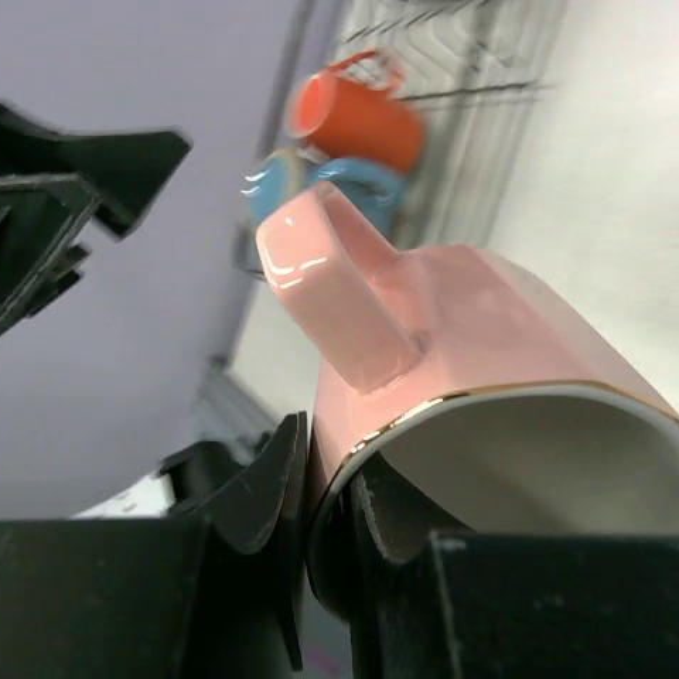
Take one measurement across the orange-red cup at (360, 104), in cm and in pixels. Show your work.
Actual size ≈ 11.6 cm
Opposite edges: (296, 90), (418, 118)
Size in pixels = √((418 - 296)² + (118 - 90)²) = 125 px
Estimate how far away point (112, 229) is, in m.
0.315
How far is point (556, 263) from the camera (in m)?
0.414
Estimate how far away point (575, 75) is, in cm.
42.6
